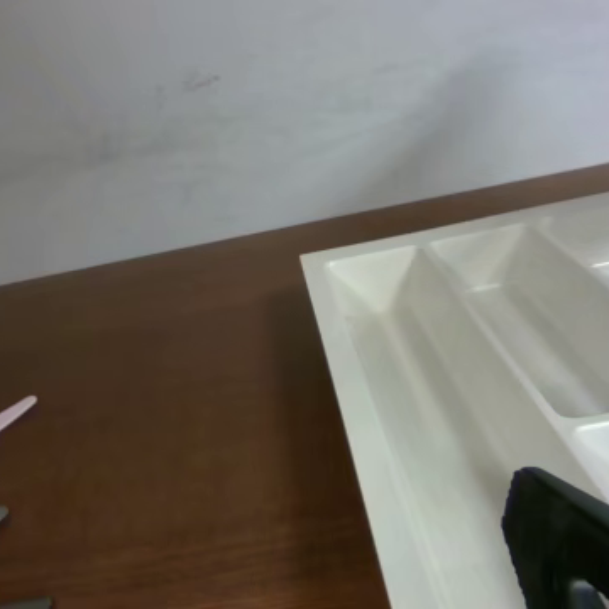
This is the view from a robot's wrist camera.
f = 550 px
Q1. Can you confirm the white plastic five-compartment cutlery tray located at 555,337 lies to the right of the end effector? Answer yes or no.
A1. yes

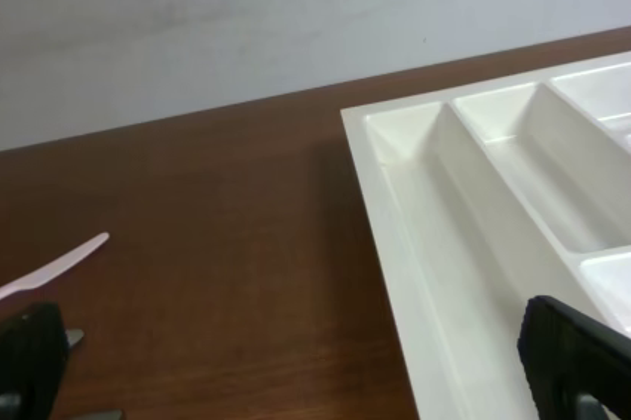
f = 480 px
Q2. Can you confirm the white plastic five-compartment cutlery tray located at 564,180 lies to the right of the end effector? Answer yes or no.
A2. yes

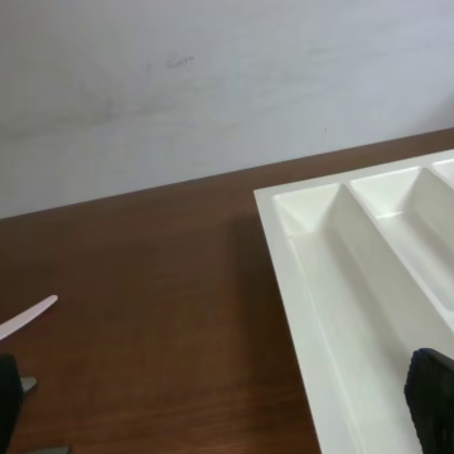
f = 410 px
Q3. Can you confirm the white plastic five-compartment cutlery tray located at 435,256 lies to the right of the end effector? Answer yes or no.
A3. yes

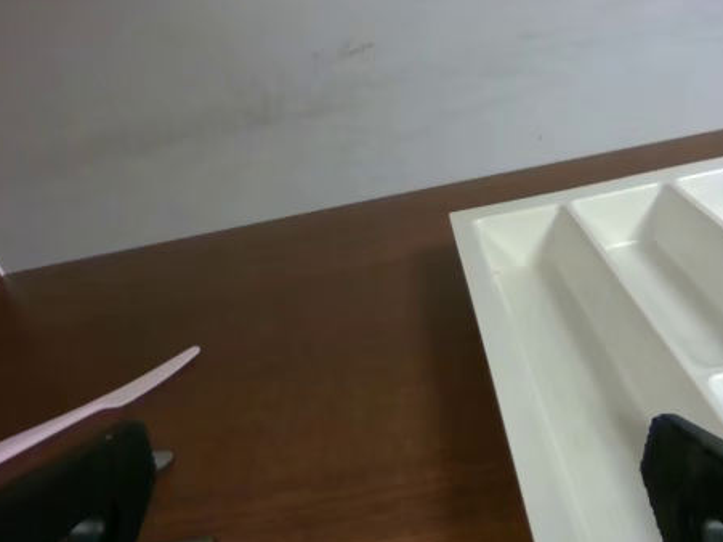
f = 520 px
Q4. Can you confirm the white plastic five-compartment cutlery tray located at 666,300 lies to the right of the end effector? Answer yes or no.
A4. yes

